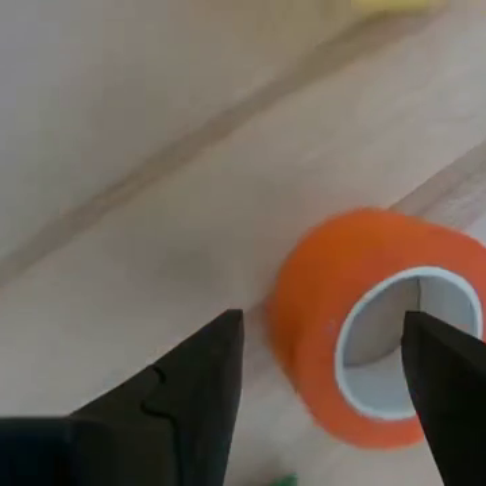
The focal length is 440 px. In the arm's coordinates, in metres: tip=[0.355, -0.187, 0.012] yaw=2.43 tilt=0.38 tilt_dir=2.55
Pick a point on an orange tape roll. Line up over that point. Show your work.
Orange tape roll: pixel (392, 317)
Where the gripper would land: (319, 323)
Gap right in the picture ≈ 0.028 m
Gap up in the picture ≈ -0.008 m
Picture right, in the arm's axes = (cos(yaw), sin(yaw)) = (cos(2.43), sin(2.43)) = (-0.757, 0.653)
Picture up, in the arm's axes = (-sin(yaw), cos(yaw)) = (-0.653, -0.757)
Move = gap right × picture right + gap up × picture up = 0.028 × (-0.757, 0.653) + (-0.008) × (-0.653, -0.757) = (-0.016, 0.024) m
New position = tip + move = (0.355, -0.187) + (-0.016, 0.024) = (0.339, -0.163) m
Length of the move = √((-0.016)² + 0.024²) = 0.029 m
Lined up to begin with (within 0.02 m)? 0.029 ≥ 0.02, so no
